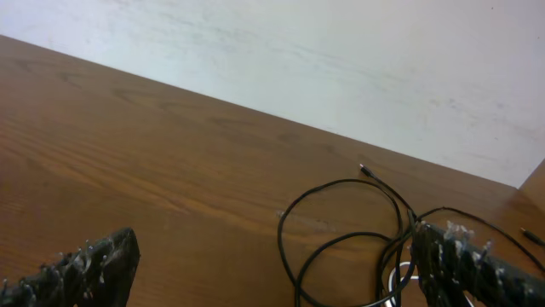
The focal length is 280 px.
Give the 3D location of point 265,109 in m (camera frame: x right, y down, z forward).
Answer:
(-0.011, -0.095, 0.619)

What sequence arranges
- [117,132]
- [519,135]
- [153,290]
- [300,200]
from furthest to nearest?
1. [519,135]
2. [117,132]
3. [300,200]
4. [153,290]

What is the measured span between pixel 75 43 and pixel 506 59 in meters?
0.88

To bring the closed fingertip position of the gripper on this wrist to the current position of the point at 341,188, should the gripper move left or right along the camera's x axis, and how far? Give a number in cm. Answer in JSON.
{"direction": "right", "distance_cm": 11.3}

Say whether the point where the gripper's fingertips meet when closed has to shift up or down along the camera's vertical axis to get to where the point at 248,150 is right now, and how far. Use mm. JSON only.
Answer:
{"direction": "up", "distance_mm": 38}

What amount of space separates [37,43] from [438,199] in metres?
0.89

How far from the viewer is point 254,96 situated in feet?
2.00

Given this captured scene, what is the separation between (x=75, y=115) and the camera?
42.5cm

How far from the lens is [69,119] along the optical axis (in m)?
0.41

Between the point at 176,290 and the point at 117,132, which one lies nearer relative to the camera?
the point at 176,290

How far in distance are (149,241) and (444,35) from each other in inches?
23.21

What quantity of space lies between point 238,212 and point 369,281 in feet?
0.54

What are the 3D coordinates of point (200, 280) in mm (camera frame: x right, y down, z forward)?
(-64, 119, 254)

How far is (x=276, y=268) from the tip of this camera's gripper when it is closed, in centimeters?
20.9

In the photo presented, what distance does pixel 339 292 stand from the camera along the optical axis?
0.28 m

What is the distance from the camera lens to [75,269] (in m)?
0.07

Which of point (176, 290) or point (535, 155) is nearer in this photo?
point (176, 290)

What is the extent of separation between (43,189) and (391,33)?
1.925 feet

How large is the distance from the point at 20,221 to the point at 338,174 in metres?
0.41

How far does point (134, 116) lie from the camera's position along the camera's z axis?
0.47 metres

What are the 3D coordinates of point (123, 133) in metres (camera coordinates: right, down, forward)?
(-0.223, -0.029, 0.418)

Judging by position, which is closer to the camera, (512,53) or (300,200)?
(300,200)

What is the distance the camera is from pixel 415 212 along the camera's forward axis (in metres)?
0.44

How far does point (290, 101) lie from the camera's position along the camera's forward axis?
0.60 m

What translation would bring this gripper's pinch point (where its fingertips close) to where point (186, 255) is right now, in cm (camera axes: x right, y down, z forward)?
(-8.2, 6.7, 17.7)

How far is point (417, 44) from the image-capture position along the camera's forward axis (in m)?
0.52

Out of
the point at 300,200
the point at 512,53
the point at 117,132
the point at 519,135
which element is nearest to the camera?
the point at 300,200
